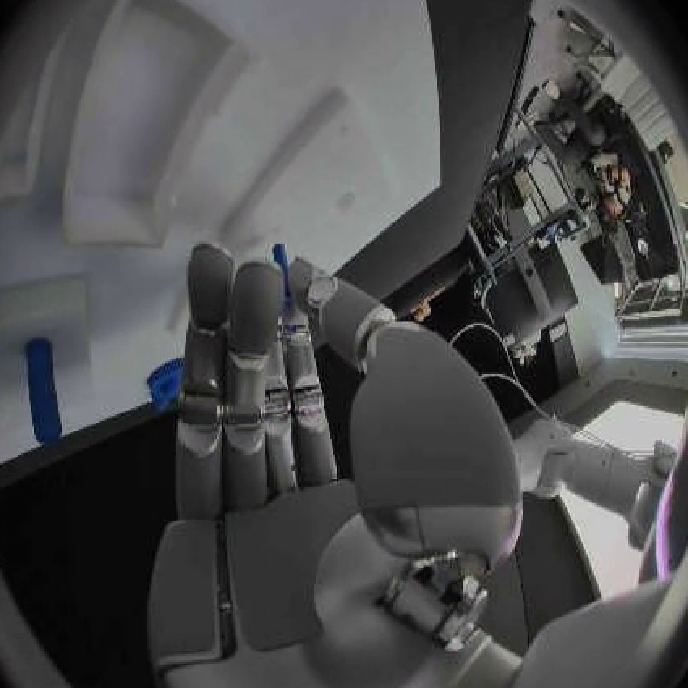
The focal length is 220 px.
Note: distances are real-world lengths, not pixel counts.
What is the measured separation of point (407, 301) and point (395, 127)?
4.126 ft

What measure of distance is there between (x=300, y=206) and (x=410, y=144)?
85 mm

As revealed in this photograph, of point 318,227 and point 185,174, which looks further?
point 318,227

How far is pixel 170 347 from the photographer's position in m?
0.16

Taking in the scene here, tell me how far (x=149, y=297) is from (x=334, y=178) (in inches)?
5.07

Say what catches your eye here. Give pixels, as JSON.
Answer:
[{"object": "thin blue pin", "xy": [284, 276]}, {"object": "blue peg", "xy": [42, 387]}, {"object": "board", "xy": [99, 279]}]

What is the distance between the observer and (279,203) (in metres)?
0.11

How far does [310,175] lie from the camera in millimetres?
106

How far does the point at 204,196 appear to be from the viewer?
0.262 ft

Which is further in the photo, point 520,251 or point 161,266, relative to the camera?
point 520,251

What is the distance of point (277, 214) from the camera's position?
0.12 m

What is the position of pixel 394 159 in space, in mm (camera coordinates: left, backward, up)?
(-36, -131, 104)

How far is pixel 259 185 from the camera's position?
0.09 meters

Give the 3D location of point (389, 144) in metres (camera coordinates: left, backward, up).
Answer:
(-0.030, -0.116, 0.102)

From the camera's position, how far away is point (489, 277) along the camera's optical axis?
36.20 inches

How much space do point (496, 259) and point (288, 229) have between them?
3.855 ft

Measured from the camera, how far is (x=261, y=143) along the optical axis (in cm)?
7.6

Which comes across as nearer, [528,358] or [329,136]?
[329,136]
